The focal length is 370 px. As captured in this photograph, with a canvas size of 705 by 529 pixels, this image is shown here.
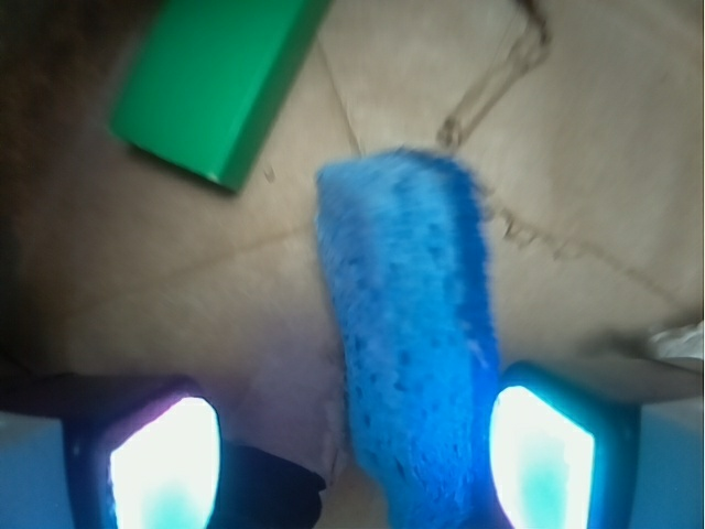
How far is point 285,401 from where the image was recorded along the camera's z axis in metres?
0.093

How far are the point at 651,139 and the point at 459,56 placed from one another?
57mm

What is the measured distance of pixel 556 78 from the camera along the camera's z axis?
0.090 m

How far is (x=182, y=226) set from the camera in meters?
0.092

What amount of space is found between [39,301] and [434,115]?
0.116m

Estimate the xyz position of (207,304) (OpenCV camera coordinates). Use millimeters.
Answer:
(-33, 9, 92)

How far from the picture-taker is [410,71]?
91 millimetres

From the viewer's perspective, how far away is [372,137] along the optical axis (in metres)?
0.091

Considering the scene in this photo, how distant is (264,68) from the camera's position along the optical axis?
0.079 meters

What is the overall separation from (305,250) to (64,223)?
0.065 meters

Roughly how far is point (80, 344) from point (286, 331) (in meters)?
0.056

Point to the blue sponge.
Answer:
(408, 330)

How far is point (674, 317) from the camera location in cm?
8.9

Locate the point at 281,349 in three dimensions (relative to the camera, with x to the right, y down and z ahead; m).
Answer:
(-0.014, 0.020, 0.092)

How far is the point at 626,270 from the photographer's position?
0.090m
